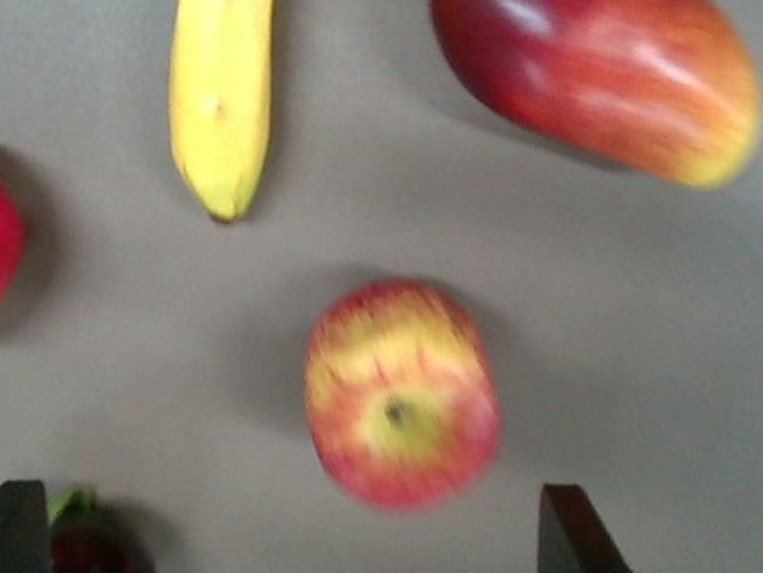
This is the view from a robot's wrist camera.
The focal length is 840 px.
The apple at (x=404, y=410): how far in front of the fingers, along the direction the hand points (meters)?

0.102 meters

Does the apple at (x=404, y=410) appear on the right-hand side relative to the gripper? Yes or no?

yes

